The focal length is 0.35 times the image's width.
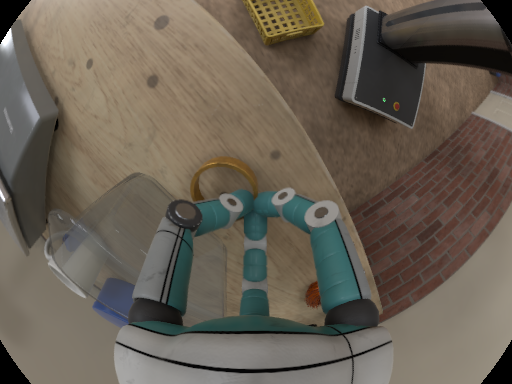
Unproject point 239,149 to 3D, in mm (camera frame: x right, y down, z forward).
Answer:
(-13, -34, 141)

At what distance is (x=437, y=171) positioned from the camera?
2.915 ft

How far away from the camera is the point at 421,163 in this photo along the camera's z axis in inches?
41.49

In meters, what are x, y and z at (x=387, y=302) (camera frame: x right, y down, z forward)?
(0.731, 0.615, 0.663)

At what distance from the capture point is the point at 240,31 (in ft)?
2.251

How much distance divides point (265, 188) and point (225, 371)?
148 mm

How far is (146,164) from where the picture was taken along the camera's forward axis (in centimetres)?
14.5

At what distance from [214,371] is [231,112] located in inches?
5.50

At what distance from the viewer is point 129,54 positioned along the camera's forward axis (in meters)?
0.090

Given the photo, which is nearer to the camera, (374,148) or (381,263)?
(381,263)

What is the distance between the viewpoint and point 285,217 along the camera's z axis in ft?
0.340

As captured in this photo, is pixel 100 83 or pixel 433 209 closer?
pixel 100 83

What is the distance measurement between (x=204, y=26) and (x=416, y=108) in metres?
1.163

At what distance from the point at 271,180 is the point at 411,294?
1.100 metres

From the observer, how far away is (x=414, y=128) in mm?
932

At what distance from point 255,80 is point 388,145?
135.5 cm

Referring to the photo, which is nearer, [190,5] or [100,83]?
[190,5]

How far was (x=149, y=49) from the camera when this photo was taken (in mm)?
91

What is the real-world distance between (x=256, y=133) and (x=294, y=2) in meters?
1.112

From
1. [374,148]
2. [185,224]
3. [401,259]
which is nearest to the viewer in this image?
[185,224]

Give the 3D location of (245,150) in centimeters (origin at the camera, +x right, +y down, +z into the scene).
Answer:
(-0.9, -3.4, 14.1)

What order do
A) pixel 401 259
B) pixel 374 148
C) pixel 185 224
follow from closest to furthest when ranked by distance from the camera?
1. pixel 185 224
2. pixel 401 259
3. pixel 374 148

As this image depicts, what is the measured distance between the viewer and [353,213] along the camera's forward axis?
1.289m
